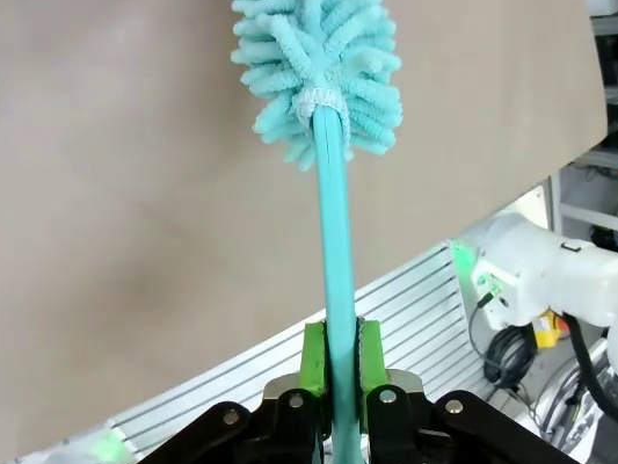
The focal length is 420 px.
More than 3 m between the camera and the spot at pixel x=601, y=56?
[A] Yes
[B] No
B
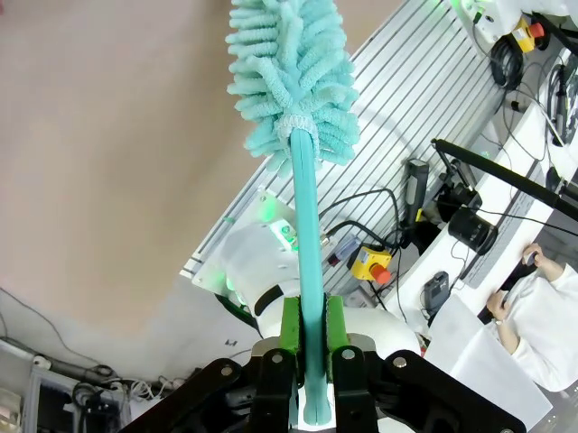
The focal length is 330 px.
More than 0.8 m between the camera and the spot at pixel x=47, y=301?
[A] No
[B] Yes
A
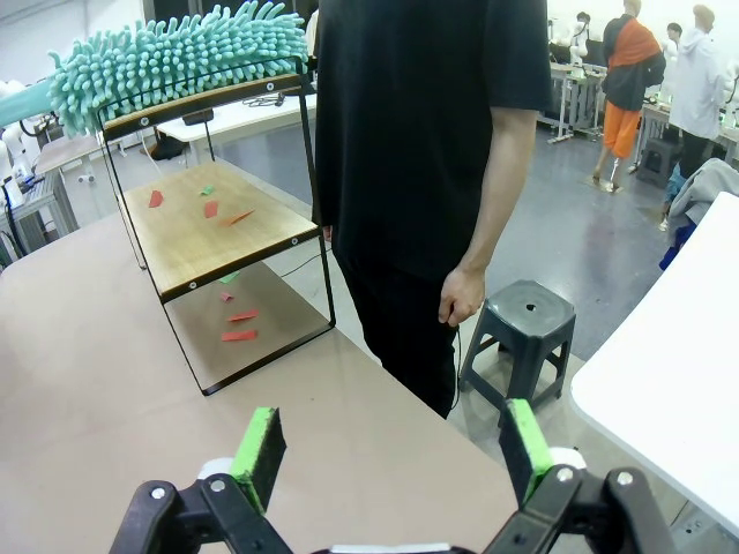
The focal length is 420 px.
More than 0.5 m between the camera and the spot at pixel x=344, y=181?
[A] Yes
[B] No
A
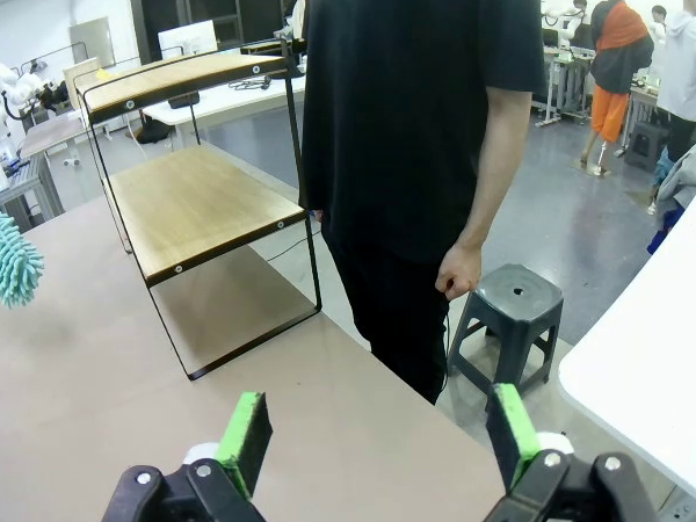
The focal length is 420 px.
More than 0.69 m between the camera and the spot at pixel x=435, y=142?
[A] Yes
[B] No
B
